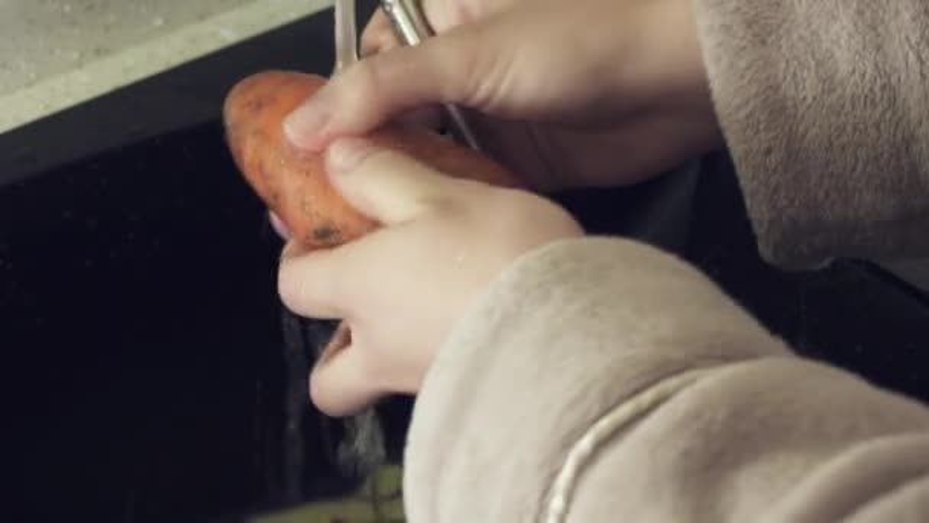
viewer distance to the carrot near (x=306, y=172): 79.0 centimetres
